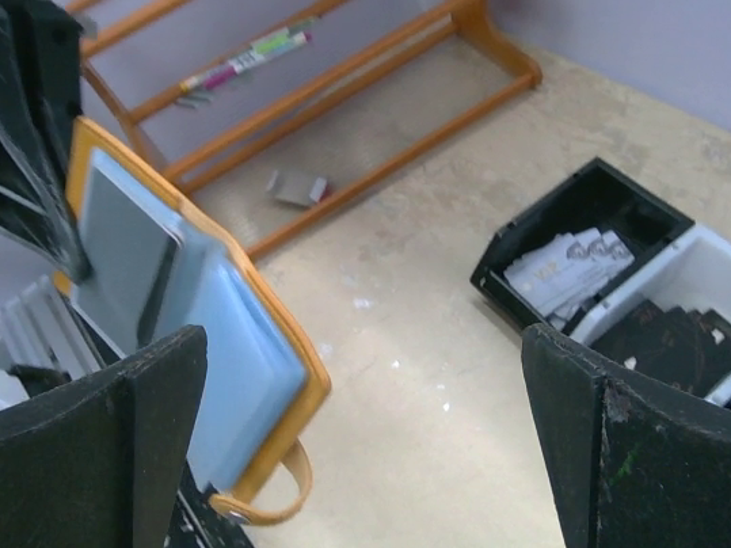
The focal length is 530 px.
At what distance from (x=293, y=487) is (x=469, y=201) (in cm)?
38.7

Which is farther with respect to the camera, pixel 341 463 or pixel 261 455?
pixel 341 463

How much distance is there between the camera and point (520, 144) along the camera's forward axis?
0.686m

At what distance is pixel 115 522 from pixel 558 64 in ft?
2.602

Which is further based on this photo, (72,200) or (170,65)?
(170,65)

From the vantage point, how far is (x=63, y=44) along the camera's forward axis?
0.815 feet

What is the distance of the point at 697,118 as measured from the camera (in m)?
0.641

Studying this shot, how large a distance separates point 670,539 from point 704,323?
50.6 centimetres

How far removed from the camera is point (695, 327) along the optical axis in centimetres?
49.9

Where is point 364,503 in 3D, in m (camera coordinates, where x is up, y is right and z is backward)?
(-0.222, -0.001, -0.511)

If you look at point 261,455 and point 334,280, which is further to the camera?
point 334,280

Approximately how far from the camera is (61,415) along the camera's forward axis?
84mm

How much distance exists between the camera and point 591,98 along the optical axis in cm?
69.7

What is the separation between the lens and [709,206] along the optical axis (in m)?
0.582

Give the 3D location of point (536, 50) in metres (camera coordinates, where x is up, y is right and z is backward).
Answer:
(0.322, 0.246, -0.765)

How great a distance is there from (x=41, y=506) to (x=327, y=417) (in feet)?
1.657

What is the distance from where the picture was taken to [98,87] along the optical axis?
1.907 ft

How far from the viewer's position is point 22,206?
0.850 feet

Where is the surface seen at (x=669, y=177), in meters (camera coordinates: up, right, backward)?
(0.112, 0.352, -0.612)

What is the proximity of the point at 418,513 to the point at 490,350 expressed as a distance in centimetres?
17.7

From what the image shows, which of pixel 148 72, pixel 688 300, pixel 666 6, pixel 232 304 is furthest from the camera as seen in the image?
pixel 148 72

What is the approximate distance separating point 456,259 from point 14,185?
46.1 cm

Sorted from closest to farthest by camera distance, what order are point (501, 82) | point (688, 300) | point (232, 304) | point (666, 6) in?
point (232, 304) < point (688, 300) < point (666, 6) < point (501, 82)
